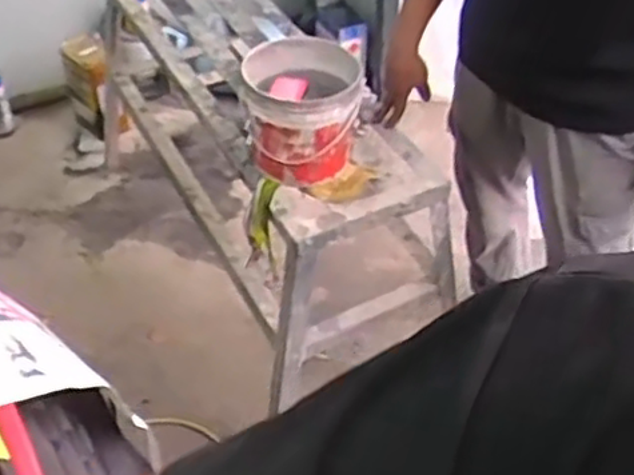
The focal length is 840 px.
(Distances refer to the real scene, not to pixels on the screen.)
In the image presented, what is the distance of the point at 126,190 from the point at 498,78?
125.0cm

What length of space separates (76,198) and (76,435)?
1.745 m

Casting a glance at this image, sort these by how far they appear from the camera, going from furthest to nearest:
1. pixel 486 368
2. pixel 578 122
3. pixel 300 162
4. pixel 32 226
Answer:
pixel 32 226, pixel 300 162, pixel 578 122, pixel 486 368

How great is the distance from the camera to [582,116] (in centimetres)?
118.2

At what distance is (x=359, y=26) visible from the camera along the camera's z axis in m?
2.248

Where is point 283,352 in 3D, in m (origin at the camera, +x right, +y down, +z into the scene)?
(-0.062, 0.214, 1.558)

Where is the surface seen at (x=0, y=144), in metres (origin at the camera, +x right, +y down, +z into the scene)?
(-0.918, -0.269, 2.475)

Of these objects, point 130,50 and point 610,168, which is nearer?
point 610,168

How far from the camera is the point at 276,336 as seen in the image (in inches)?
61.29

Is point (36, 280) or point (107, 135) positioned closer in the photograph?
point (36, 280)

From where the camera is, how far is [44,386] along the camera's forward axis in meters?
0.680

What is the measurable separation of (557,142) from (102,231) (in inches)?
52.29

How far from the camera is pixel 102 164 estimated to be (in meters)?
2.427

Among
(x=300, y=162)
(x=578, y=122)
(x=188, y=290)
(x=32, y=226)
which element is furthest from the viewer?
(x=32, y=226)

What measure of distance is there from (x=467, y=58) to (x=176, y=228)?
1.084 meters

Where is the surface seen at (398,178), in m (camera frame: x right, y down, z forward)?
(0.136, -0.099, 1.394)

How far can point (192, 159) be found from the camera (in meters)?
2.244

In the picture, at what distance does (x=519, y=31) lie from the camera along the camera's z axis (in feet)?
3.934

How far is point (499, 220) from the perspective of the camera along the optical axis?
1.606 m

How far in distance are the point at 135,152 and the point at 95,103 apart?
19.9cm

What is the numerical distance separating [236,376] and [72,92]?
1.073m

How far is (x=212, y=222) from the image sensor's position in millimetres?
1753

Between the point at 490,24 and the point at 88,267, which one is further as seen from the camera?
the point at 88,267
